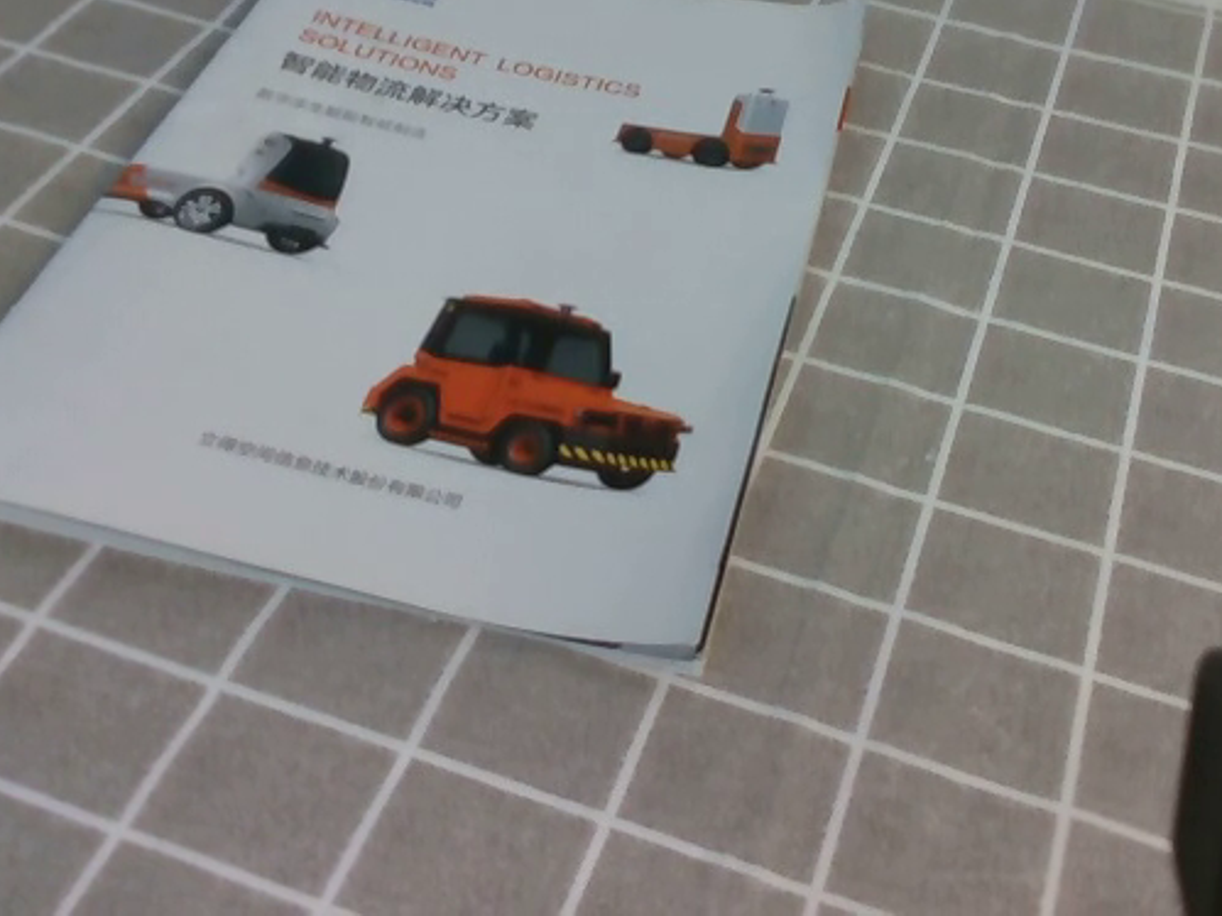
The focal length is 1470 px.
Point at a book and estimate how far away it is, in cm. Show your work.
Position in the image: (417, 255)
Edge pixels: (108, 192), (785, 338)
Apparent size = √((785 − 108)² + (338 − 192)²) = 693 px
Physical size ≈ 22.0 cm
Distance from the camera = focal length × physical size / apparent size = 1470 × 22.0 / 693 = 46.7 cm
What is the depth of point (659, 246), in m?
0.470
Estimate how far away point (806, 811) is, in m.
0.338
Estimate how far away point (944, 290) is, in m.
0.466
